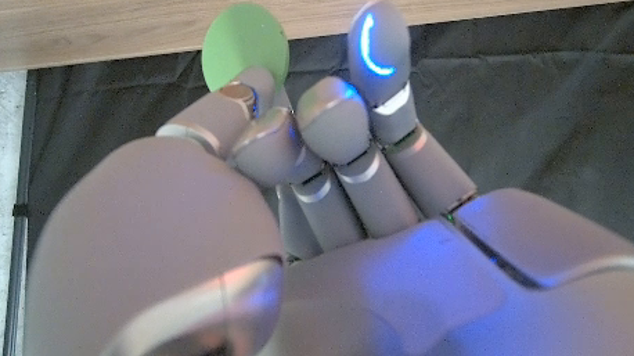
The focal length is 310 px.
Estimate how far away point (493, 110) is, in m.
0.52
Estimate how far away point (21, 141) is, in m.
0.69
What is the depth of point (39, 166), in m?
0.66
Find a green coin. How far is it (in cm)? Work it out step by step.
Position in the image: (244, 47)
Endpoints: (202, 47), (288, 47)
Size in the image = 288 - 202 = 86 px
Real size ≈ 3.8 cm
Depth = focal length × real size / size in the image = 310 × 3.8 / 86 = 13.7 cm
